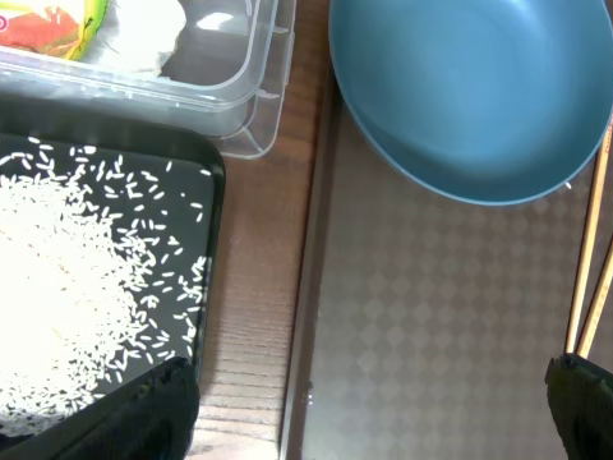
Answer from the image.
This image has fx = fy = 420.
How deep is the brown tray at (x=436, y=289) relative to the fingertips, in the gripper's pointing direction?
Options: 36.4 cm | 75.1 cm | 17.6 cm | 155.1 cm
17.6 cm
vertical gripper-frame offset to the black tray at (x=150, y=145)?
0.9 cm up
I need to line up with the brown tray at (x=436, y=289). How far sideways?
Options: 4.7 cm right | 4.7 cm left
4.7 cm right
The black tray at (x=150, y=145) — how far ahead of the fingertips along the approach axis?
Options: 7.5 cm | 26.7 cm | 17.5 cm | 11.5 cm
17.5 cm
So is the black tray at (x=150, y=145) left of the fingers, or right of them?
Options: right | left
left
